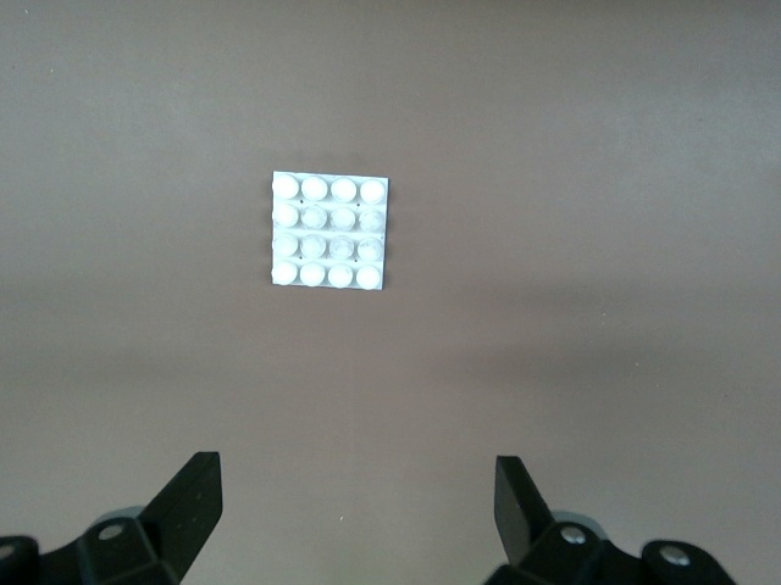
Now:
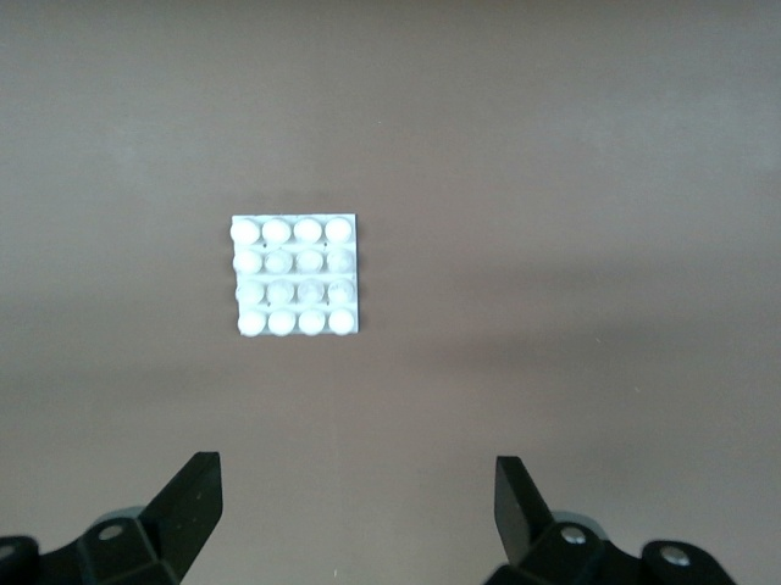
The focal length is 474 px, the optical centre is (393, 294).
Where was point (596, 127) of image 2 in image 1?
[618, 112]
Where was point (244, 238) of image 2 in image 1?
[284, 192]
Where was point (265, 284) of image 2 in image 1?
[299, 238]
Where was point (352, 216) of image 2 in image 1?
[385, 179]
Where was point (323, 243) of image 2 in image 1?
[357, 203]
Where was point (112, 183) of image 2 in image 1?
[164, 132]
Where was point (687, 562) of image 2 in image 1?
on the gripper
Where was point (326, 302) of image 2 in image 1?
[354, 259]
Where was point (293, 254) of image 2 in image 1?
[328, 211]
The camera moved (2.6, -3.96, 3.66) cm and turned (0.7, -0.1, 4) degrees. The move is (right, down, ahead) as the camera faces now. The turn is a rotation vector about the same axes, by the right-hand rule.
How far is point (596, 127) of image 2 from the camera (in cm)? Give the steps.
Match in image 1: (618, 112)
Lens distortion: small
With the camera's turn undone = (618, 112) rotated by (-0.7, 0.1, -4) degrees = (605, 103)
Parallax in y = 103 - 127 = -24 px
Pixels from centre = 103 - 294 = -191 px
Depth = (focal length * move down - pixels from centre * move ahead) / parallax = (474 * (-3.96) - (-191) * 3.66) / (-24) = (-1877.04 - (-699.06)) / (-24) = -1177.98 / (-24) = 49.1 cm
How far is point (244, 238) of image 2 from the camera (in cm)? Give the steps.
Match in image 1: (284, 192)
Lens distortion: small
With the camera's turn undone = (284, 192) rotated by (-0.7, 0.1, -4) degrees = (279, 206)
Parallax in x = 279 - 244 = 35 px
Pixels from centre = 279 - 393 = -114 px
Depth = (focal length * move right - pixels from centre * move ahead) / parallax = (474 * 2.6 - (-114) * 3.66) / 35 = (1232.4 - (-417.24)) / 35 = 1649.64 / 35 = 47.1 cm
